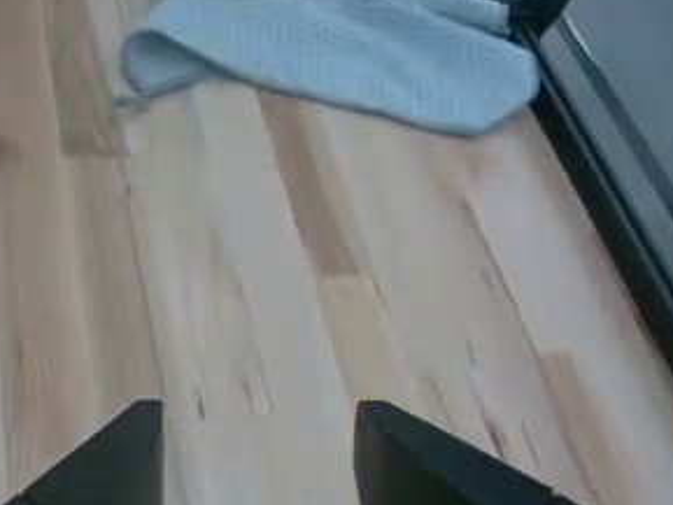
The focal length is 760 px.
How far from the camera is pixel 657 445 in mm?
468

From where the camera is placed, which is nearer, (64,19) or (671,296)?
(64,19)

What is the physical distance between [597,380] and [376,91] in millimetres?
235

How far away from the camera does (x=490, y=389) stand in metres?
0.438

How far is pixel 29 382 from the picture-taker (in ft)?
1.079

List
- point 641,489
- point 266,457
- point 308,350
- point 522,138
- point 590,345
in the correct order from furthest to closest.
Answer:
point 522,138
point 590,345
point 641,489
point 308,350
point 266,457

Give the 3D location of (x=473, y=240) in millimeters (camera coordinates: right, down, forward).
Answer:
(83, -7, 502)

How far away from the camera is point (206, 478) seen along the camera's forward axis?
0.340m

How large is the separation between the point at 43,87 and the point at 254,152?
0.437 ft

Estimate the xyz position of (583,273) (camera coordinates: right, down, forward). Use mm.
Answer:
(155, 15, 527)

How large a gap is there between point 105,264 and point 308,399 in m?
0.126

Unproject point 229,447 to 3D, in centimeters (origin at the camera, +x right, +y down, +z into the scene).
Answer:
(-5.1, 9.3, 35.3)

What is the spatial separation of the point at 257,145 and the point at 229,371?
0.525 ft

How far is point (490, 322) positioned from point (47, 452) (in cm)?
26.7

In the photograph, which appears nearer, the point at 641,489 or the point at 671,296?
the point at 641,489

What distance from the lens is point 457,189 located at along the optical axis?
1.719 feet

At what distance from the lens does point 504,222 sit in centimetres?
52.4

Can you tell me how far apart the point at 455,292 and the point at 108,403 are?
22.2 cm

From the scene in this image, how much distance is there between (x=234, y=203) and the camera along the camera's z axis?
0.439 metres

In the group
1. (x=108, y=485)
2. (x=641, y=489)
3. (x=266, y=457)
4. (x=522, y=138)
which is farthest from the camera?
(x=522, y=138)

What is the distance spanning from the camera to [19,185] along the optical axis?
0.387 m

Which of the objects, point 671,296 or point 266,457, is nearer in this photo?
point 266,457

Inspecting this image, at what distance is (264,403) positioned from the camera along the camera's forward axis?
37.4cm
